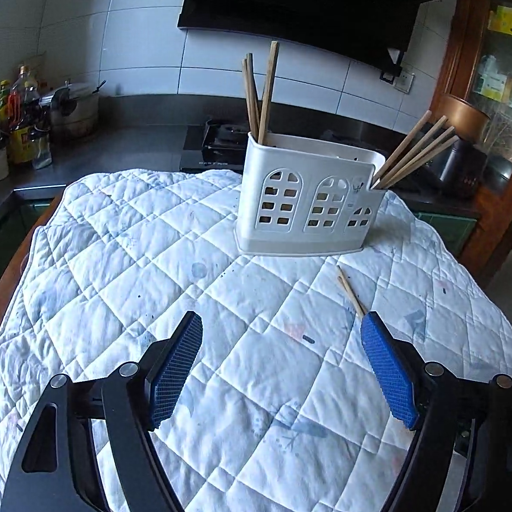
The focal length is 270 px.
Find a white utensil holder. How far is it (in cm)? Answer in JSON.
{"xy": [308, 199], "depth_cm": 30.5}
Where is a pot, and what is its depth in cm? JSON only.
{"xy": [469, 121], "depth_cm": 72.0}
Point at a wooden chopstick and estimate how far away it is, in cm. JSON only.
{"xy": [272, 59], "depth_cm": 20.0}
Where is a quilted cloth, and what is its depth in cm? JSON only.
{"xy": [282, 431], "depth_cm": 17.3}
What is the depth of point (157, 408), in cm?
6.4
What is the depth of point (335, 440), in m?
0.171
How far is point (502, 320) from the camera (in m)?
0.326
